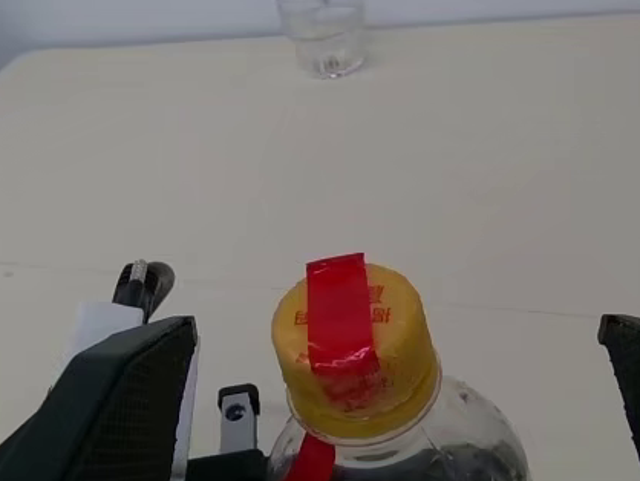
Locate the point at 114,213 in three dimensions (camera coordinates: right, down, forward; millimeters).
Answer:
(-166, -21, 492)

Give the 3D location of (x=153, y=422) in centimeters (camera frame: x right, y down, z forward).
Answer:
(-2.2, 2.4, 8.0)

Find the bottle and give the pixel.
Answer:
(383,438)

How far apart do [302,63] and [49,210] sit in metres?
0.270

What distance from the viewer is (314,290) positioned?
10.8 centimetres

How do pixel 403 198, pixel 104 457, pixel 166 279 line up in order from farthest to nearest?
1. pixel 403 198
2. pixel 166 279
3. pixel 104 457

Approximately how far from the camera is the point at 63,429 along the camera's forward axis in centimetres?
6.3

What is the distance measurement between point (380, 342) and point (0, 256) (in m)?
0.464

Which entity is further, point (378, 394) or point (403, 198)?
point (403, 198)

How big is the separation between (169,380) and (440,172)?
0.380 metres

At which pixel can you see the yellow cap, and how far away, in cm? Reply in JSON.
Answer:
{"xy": [404, 345], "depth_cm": 9.8}

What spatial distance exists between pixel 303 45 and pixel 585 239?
13.12 inches

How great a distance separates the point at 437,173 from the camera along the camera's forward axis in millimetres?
443

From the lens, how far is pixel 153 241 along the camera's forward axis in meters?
0.450

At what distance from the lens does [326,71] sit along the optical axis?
0.589 meters

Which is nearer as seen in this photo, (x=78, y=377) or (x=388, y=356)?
(x=78, y=377)

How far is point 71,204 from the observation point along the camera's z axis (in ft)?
1.695

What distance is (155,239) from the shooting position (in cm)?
45.2

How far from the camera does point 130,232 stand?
0.465 metres
